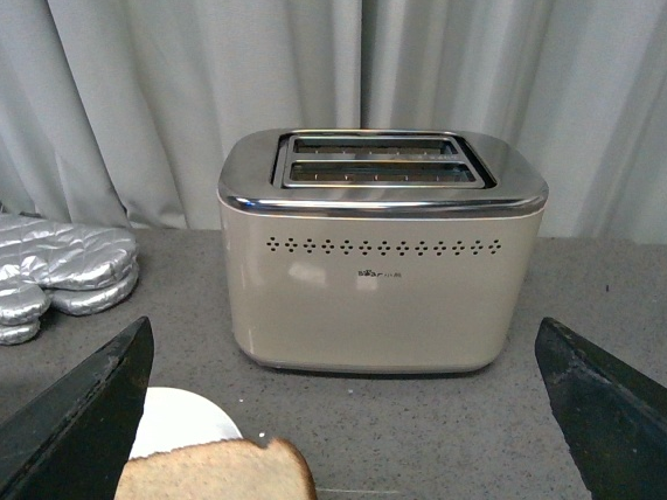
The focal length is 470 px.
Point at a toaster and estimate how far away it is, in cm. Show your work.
Pixel: (379, 245)
Endpoints: (226, 251), (530, 251)
Apparent span = 530 − 226 = 304 px
Physical span ≈ 23.1 cm
Distance from the camera = focal length × physical span / apparent span = 470 × 23.1 / 304 = 35.7 cm
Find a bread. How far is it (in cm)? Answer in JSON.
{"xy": [233, 470], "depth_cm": 31.1}
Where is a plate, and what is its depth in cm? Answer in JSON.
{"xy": [178, 418], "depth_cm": 36.8}
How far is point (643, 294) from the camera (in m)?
0.510
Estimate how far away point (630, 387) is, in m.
0.075
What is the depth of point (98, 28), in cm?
48.7
